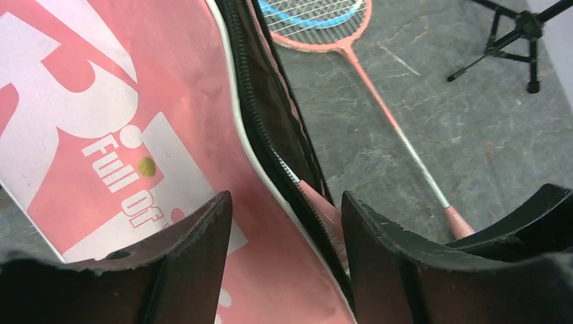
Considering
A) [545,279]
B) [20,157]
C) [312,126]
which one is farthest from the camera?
[312,126]

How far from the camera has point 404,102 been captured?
350 millimetres

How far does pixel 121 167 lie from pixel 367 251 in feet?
0.450

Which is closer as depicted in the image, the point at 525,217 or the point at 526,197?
the point at 525,217

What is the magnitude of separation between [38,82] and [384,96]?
1.011 feet

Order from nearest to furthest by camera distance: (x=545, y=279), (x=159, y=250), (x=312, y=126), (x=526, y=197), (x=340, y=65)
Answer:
(x=545, y=279) < (x=159, y=250) < (x=312, y=126) < (x=340, y=65) < (x=526, y=197)

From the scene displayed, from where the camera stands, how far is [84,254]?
15.8 centimetres

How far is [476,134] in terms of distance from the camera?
1.269 feet

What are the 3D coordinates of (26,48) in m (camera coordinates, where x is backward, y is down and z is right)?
(-0.146, -0.058, -0.134)

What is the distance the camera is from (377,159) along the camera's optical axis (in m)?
0.312

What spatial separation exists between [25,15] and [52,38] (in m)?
0.013

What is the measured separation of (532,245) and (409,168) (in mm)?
180

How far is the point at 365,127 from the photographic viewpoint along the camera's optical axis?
1.041 ft

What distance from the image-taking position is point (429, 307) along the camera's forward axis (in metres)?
0.059

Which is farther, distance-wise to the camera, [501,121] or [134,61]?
[501,121]

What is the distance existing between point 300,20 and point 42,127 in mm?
259

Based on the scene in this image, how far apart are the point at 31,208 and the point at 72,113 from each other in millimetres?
58

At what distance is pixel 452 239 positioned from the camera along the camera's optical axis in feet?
1.063

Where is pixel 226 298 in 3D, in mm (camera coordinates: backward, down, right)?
(-159, 75, -35)

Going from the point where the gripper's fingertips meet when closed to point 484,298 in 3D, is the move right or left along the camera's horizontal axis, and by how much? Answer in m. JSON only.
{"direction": "right", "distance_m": 0.033}

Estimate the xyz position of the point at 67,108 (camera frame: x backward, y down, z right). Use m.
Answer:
(-0.154, -0.029, -0.120)

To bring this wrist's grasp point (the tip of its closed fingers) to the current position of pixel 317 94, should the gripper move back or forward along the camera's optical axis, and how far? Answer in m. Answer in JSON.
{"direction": "forward", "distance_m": 0.155}

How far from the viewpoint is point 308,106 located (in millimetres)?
296

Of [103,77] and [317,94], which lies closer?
[103,77]

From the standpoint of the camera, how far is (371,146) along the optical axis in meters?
0.314

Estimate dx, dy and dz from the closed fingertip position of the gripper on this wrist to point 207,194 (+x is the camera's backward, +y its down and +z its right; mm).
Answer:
(-9, -2, -43)

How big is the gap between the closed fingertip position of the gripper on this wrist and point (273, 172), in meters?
0.022
